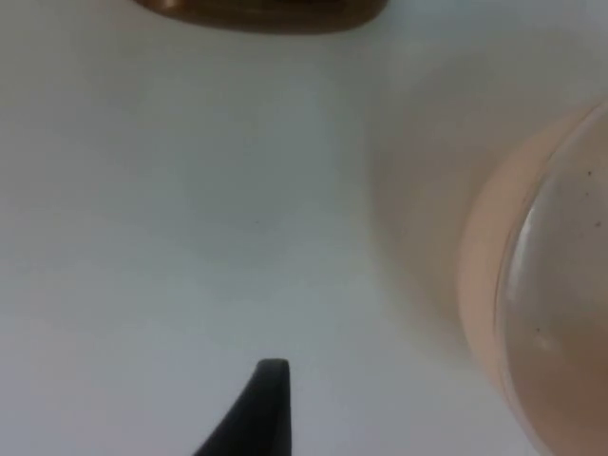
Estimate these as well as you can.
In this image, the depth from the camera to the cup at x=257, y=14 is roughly 0.19 m.
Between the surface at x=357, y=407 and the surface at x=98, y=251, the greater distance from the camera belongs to the surface at x=357, y=407.
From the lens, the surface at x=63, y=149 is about 0.20 m away.
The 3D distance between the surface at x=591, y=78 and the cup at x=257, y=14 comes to 0.15 m.
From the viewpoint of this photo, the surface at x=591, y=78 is 0.25 m away.
